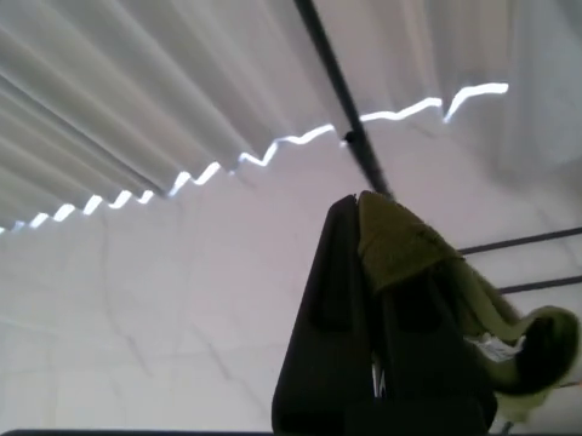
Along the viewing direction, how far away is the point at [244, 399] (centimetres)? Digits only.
129
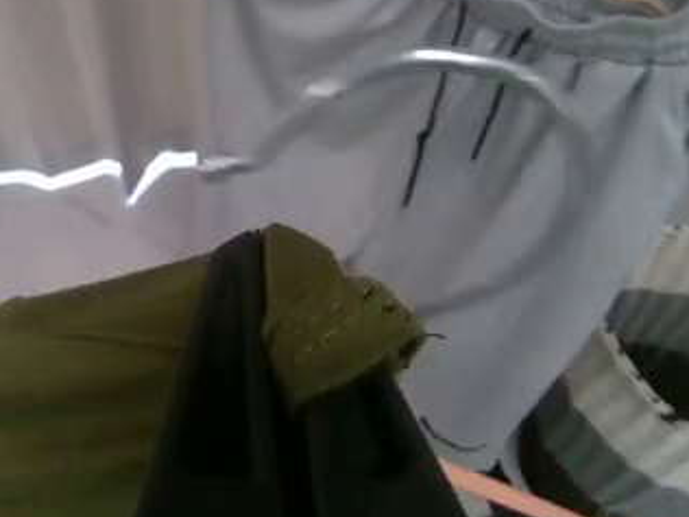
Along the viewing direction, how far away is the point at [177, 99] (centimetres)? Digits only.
145
